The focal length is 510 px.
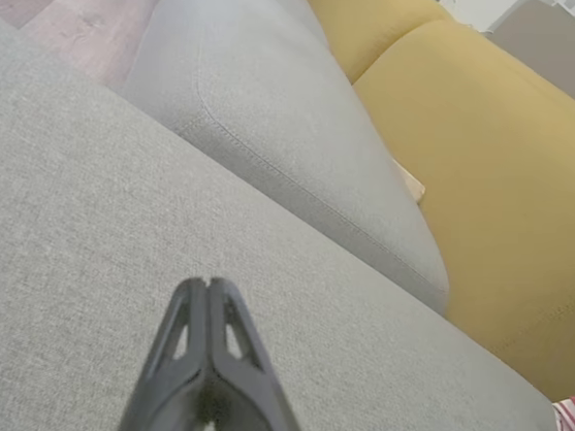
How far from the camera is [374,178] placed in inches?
33.46

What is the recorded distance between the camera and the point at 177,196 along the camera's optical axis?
329 mm

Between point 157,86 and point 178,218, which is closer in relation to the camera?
point 178,218

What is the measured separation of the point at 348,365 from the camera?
0.332 meters

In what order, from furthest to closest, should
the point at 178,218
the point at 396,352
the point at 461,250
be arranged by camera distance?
the point at 461,250, the point at 396,352, the point at 178,218

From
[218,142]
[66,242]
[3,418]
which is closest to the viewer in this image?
[3,418]

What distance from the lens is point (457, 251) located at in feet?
3.209

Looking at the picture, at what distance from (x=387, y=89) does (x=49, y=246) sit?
4.699 feet

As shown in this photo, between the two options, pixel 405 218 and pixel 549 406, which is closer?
pixel 549 406

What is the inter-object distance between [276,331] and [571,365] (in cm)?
71.5

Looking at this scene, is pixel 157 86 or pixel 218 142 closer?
pixel 218 142

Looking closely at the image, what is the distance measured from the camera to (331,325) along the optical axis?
35.4cm

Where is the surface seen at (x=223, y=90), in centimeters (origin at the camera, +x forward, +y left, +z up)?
(67.9, 8.6, 16.7)

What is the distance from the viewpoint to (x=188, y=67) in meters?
0.715

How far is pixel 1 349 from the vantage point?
0.547 feet

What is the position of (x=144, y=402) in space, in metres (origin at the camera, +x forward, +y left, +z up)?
(0.069, 0.020, -0.027)

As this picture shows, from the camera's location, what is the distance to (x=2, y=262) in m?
0.192

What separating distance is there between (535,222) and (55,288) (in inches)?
33.90

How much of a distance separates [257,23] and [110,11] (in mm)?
789

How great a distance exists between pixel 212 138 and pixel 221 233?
31.2 centimetres

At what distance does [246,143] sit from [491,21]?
5.292 feet

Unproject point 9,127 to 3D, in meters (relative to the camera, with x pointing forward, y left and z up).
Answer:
(0.254, 0.148, 0.048)

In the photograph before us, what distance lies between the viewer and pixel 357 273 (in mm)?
480
